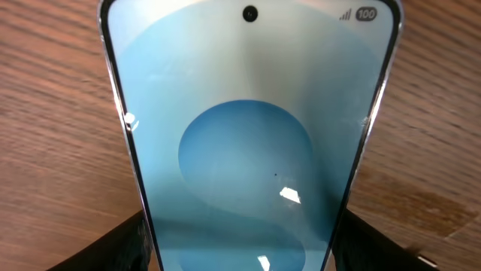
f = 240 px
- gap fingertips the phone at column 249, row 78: 2.2 in
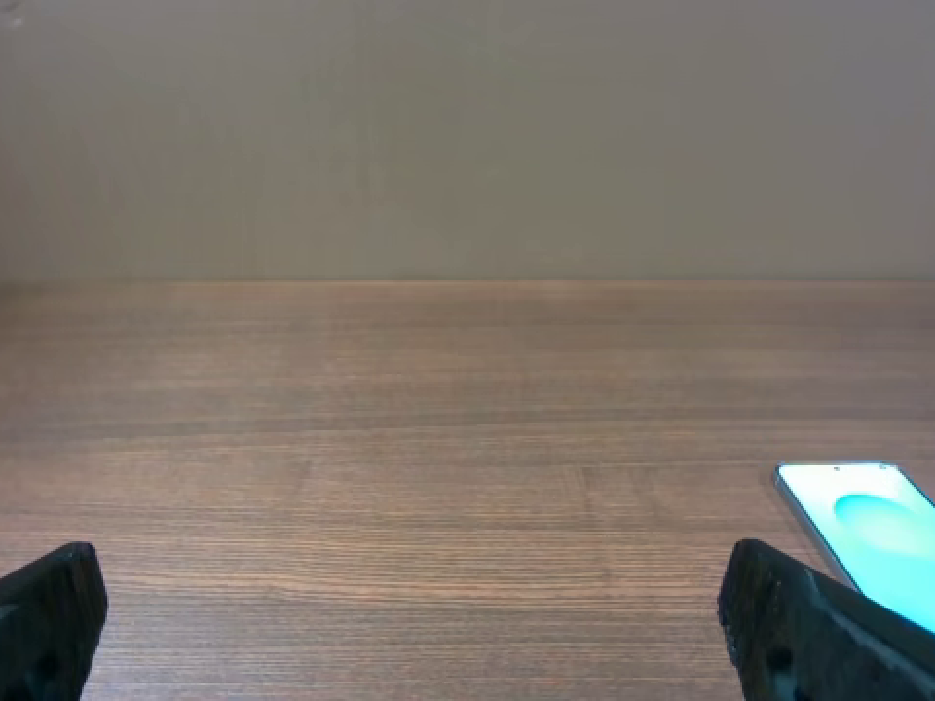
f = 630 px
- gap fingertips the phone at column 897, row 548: 13.1 in
